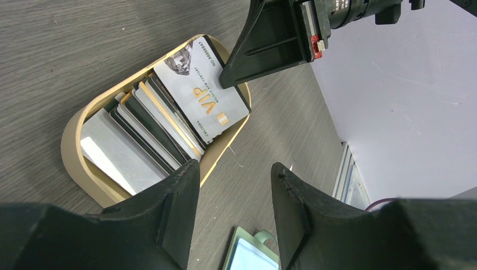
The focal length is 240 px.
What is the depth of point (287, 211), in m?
0.095
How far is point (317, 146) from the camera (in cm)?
52.2
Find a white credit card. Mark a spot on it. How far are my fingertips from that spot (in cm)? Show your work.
Where the fingertips would meet: pixel (234, 165), depth ≈ 14.9 cm
White credit card: pixel (214, 106), depth ≈ 23.4 cm
Ahead = object depth − fingertip depth = 23.4 − 14.9 = 8.5 cm
Right of the fingertips ≈ -2.0 cm
Down from the fingertips ≈ -4.7 cm
Straight-line distance = √(ahead² + right² + down²) = √(8.5² + (-2.0)² + (-4.7)²) = 9.9 cm
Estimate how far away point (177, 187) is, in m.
0.098
